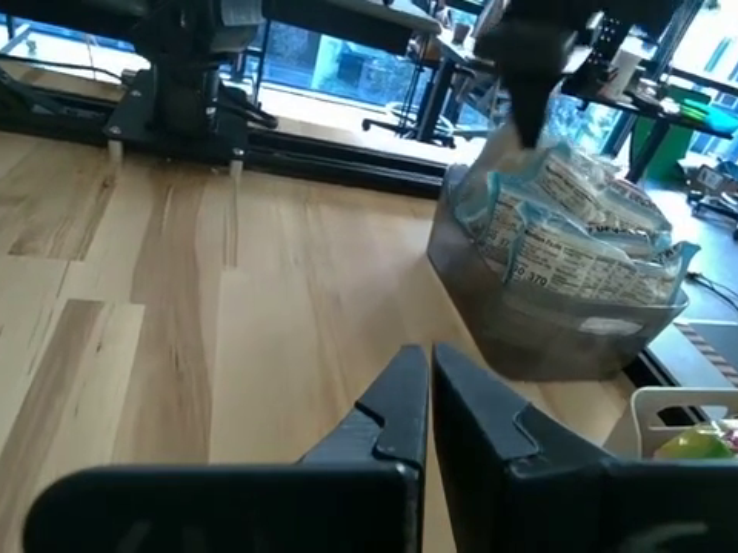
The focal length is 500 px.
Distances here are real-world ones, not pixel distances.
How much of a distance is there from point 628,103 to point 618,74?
0.211 meters

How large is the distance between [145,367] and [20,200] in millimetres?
195

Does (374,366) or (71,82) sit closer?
(374,366)

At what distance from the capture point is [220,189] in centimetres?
47.1

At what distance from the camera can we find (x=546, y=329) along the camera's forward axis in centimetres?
34.4

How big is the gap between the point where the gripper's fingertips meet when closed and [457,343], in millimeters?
276

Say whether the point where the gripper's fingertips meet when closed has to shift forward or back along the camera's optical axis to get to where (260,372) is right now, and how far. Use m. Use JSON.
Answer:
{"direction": "forward", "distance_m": 0.195}

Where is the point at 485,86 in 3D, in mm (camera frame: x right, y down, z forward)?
(610, -995, 2590)

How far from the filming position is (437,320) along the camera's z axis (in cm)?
39.4

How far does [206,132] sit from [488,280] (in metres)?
0.313

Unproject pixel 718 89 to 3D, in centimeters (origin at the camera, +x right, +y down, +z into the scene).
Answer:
(295.8, -158.0, 407.6)

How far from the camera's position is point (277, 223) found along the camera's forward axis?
0.450 meters

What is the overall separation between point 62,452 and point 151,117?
0.353 m

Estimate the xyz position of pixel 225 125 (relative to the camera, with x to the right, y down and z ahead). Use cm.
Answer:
(-14.9, -15.8, 52.4)

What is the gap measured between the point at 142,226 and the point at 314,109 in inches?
119.66

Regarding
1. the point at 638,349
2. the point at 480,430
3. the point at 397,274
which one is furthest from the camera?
the point at 397,274

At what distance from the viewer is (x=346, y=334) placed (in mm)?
353

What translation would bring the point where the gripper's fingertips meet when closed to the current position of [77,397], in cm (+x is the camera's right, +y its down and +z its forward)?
(-16.3, 4.3, 14.9)

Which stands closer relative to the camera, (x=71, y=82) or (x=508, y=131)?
(x=508, y=131)

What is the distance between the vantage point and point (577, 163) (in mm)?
360

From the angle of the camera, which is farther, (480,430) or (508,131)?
(508,131)

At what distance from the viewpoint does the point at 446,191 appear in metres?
0.434

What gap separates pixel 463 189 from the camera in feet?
1.314

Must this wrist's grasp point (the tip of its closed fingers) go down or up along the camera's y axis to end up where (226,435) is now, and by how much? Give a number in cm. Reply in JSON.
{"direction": "down", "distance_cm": 6.4}

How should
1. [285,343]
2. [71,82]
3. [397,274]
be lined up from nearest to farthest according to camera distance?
[285,343], [397,274], [71,82]

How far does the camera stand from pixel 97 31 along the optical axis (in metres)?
0.702

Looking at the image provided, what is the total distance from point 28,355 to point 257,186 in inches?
10.69
